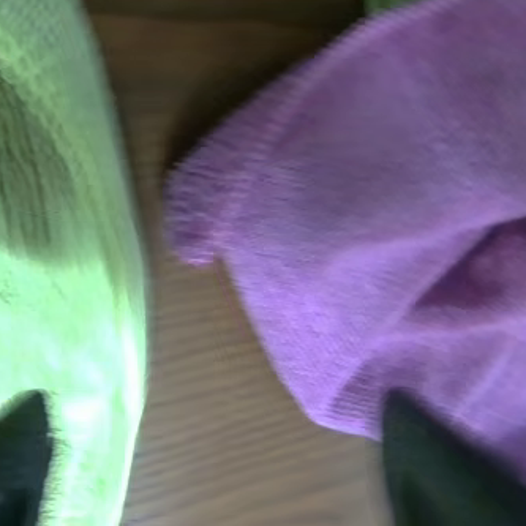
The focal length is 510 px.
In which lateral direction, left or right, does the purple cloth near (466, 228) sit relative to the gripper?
right
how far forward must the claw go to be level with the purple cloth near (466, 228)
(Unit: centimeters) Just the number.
7.5
